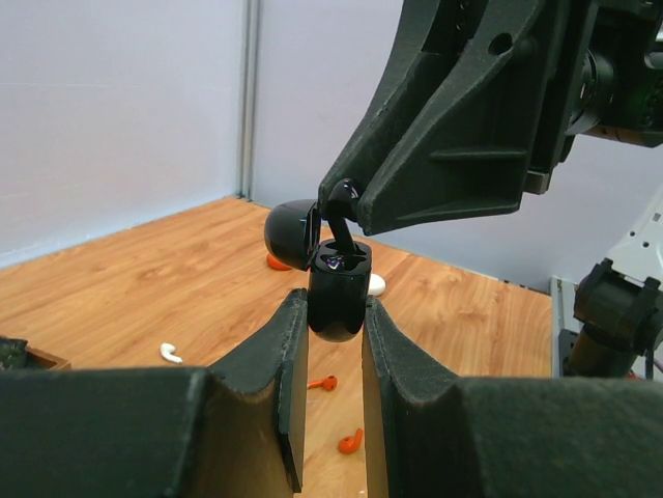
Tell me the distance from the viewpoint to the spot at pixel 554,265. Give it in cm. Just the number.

78.1

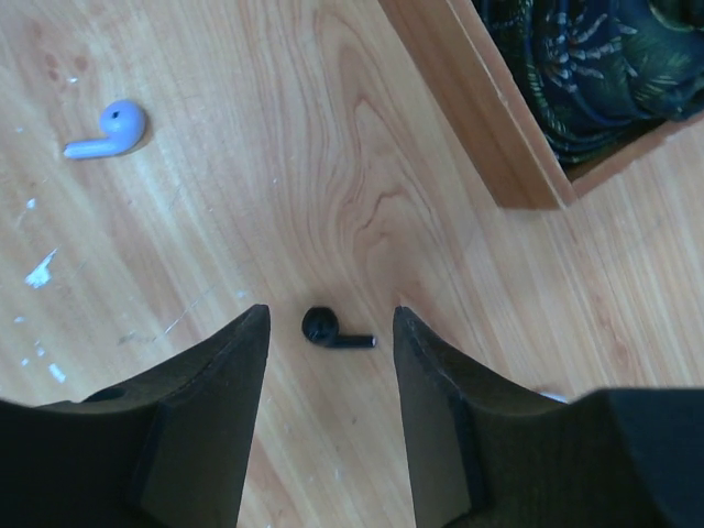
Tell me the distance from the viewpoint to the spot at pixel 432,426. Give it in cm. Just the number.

8.2

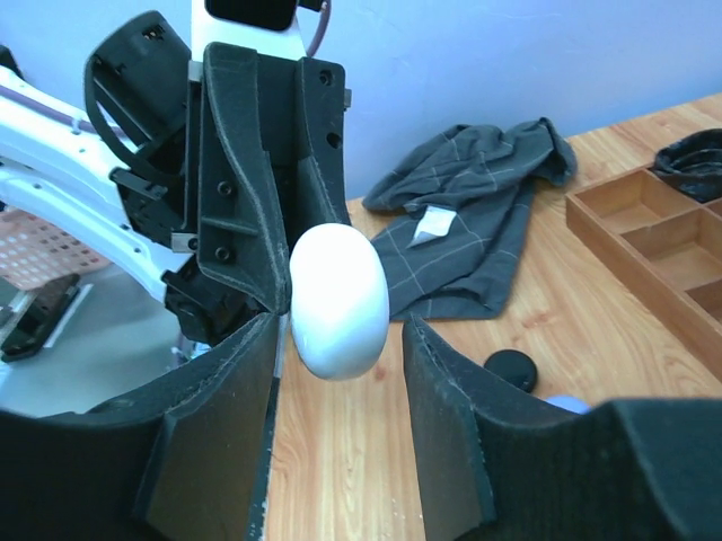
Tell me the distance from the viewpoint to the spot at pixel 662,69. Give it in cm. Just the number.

62.7

